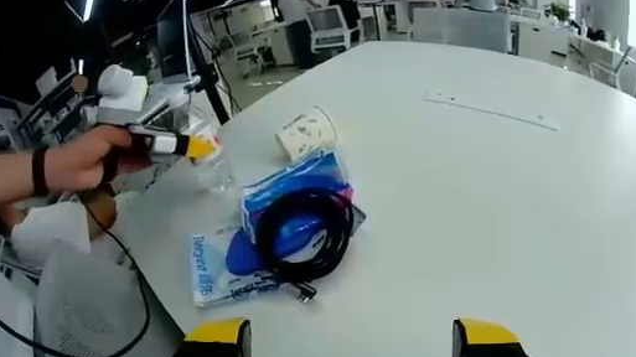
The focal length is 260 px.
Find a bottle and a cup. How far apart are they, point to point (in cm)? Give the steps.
Bottle: at (215, 172), depth ≈ 36.1 cm
Cup: at (311, 132), depth ≈ 38.3 cm
Difference in the image plane ≈ 16.0 cm
Depth difference = 38.3 - 36.1 = 2.2 cm
Distance = √(difference in the image plane² + depth difference²) = √(16.0² + 2.2²) = 16.2 cm
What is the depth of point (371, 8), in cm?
291.7
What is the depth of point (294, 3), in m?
2.759
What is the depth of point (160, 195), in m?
0.439
